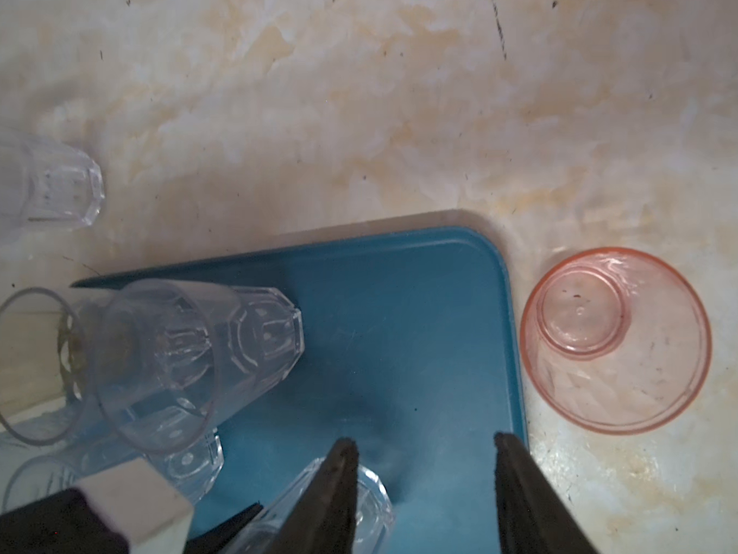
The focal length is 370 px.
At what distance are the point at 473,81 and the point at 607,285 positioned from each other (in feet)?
0.49

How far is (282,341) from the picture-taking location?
0.26m

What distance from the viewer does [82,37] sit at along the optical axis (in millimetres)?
354

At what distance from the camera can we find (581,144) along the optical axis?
208 mm

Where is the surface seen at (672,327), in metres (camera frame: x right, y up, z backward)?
(0.181, -0.028, -0.194)

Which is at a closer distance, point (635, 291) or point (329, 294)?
point (635, 291)

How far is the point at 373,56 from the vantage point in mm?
255

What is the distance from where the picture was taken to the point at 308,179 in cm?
27.9

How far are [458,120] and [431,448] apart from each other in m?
0.21

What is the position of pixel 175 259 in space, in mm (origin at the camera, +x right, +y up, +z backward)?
(-156, 14, -328)

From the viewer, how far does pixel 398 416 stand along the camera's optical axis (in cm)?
25.8

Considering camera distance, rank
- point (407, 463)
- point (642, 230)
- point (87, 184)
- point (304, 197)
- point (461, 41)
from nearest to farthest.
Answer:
point (642, 230) < point (461, 41) < point (407, 463) < point (304, 197) < point (87, 184)

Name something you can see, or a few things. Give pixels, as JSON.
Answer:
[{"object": "pink glass", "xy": [618, 341]}]

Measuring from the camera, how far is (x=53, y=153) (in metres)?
0.33

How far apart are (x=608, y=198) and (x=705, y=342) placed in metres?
0.10

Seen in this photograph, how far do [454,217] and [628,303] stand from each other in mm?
119

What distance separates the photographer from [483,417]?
0.24 meters

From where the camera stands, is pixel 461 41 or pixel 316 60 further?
pixel 316 60
